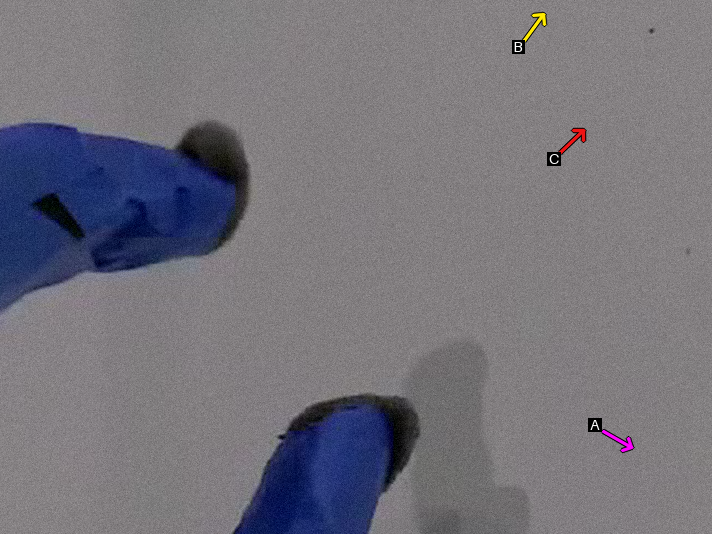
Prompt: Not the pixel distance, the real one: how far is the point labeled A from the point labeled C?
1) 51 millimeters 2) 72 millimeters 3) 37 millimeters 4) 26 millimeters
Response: 1

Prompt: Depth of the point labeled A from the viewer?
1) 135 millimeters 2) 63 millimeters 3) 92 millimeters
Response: 1

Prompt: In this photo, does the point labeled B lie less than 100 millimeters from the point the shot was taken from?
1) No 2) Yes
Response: 1

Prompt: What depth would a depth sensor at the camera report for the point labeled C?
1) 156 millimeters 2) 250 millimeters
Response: 1

